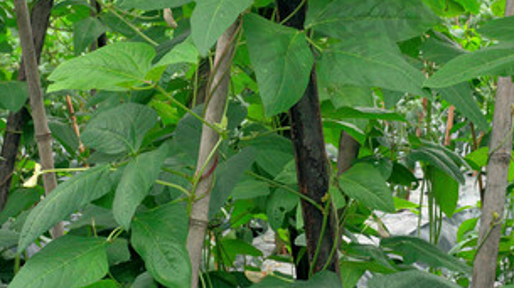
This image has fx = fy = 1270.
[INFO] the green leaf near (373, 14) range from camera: 1.42 m.
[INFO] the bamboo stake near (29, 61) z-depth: 1.81 m.
